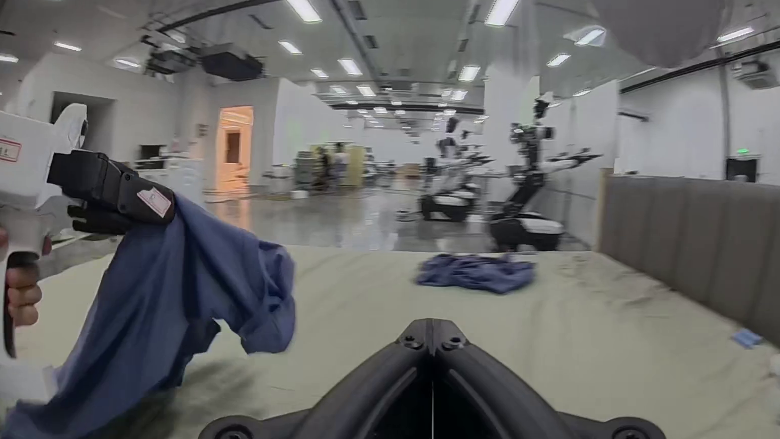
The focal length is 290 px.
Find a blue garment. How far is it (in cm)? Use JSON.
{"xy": [495, 275], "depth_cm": 77.4}
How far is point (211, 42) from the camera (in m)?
5.309
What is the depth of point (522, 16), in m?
5.696
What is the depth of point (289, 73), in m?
6.720
